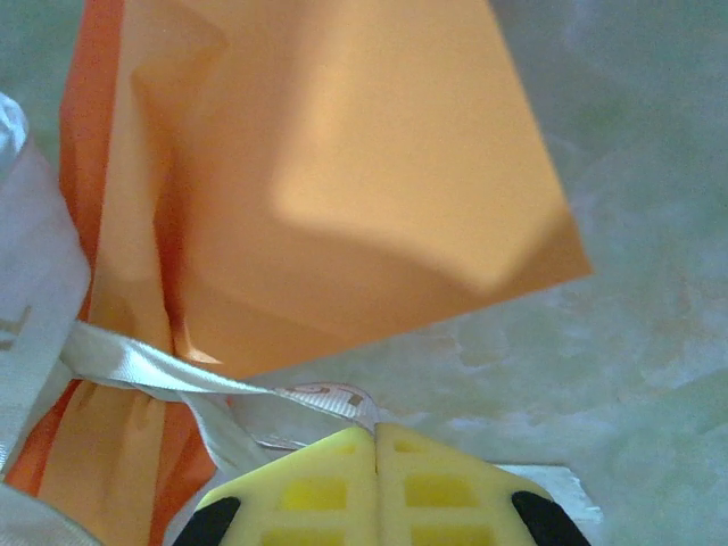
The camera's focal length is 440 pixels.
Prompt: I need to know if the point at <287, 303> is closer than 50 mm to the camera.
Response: No.

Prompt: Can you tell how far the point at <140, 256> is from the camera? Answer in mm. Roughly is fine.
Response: Roughly 108 mm from the viewpoint.

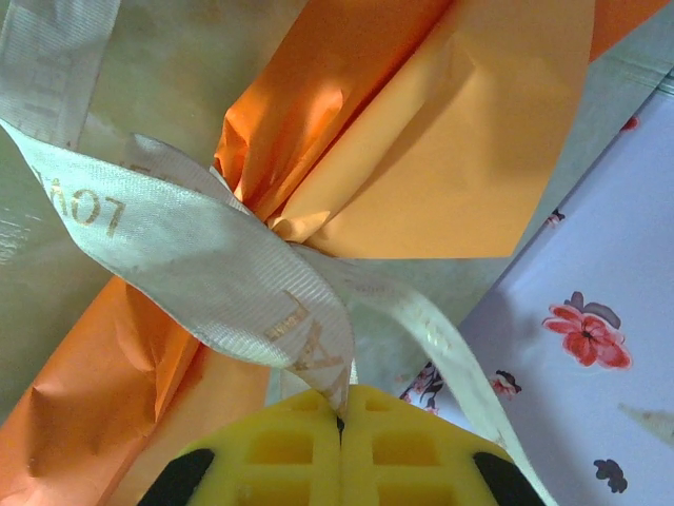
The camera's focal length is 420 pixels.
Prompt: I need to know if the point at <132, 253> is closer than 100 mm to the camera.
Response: Yes.

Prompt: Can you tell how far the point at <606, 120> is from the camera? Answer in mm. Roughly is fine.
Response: Roughly 510 mm from the viewpoint.

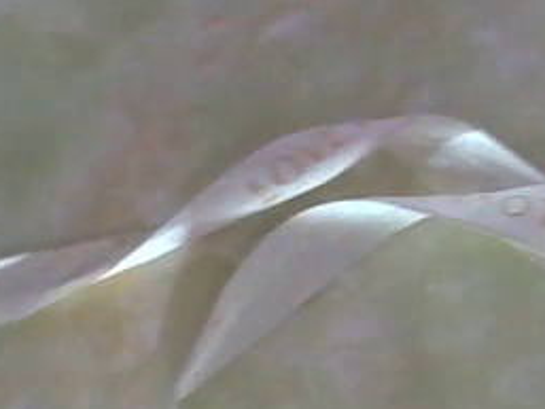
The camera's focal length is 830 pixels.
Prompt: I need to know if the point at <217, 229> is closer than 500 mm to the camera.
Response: Yes.

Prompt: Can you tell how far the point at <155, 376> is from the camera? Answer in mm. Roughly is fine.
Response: Roughly 269 mm from the viewpoint.

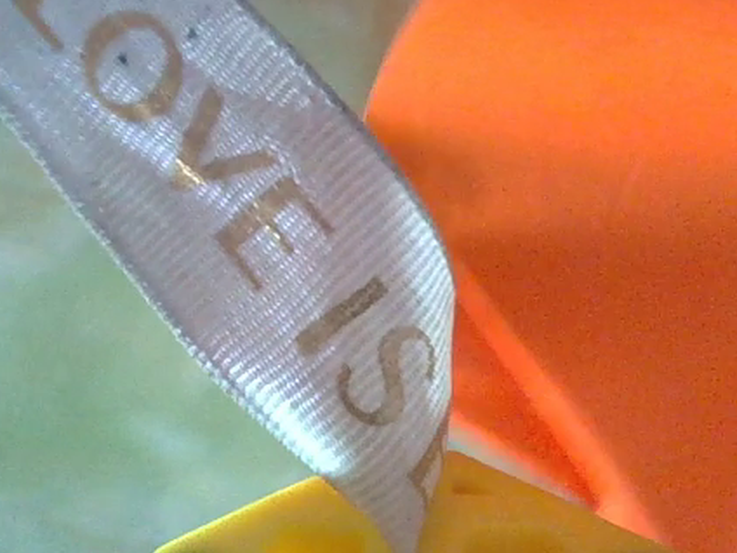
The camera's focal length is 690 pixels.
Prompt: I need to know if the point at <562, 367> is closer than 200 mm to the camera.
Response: Yes.

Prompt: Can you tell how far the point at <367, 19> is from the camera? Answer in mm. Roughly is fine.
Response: Roughly 78 mm from the viewpoint.

